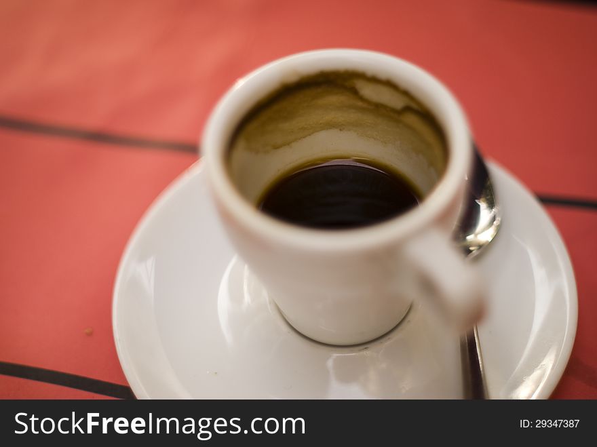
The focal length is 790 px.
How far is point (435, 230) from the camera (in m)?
0.171
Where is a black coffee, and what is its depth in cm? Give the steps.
Pixel: (339, 195)
Endpoints: (260, 202), (416, 194)
Size in the image = √((416 - 260)² + (202 - 194)²) = 156 px
Physical size ≈ 4.3 cm
Distance = focal length · physical size / size in the image = 790 · 4.3 / 156 = 21.8 cm
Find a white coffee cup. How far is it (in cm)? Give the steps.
Pixel: (354, 257)
Endpoints: (244, 78), (458, 328)
Size in the image = √((458 - 244)² + (328 - 78)²) = 329 px
Physical size ≈ 7.4 cm
Distance = focal length · physical size / size in the image = 790 · 7.4 / 329 = 17.8 cm
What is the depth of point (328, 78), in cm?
20.0
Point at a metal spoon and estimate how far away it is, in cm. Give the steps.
Pixel: (471, 246)
Endpoints: (471, 397), (475, 146)
Size in the image = √((475 - 471)² + (397 - 146)²) = 251 px
Physical size ≈ 7.1 cm
Distance = focal length · physical size / size in the image = 790 · 7.1 / 251 = 22.3 cm
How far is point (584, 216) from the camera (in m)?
0.251
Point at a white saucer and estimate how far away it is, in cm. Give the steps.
Pixel: (265, 356)
Endpoints: (112, 312), (574, 322)
Size in the image = √((574 - 112)² + (322 - 312)²) = 462 px
Physical size ≈ 12.3 cm
Distance = focal length · physical size / size in the image = 790 · 12.3 / 462 = 21.0 cm
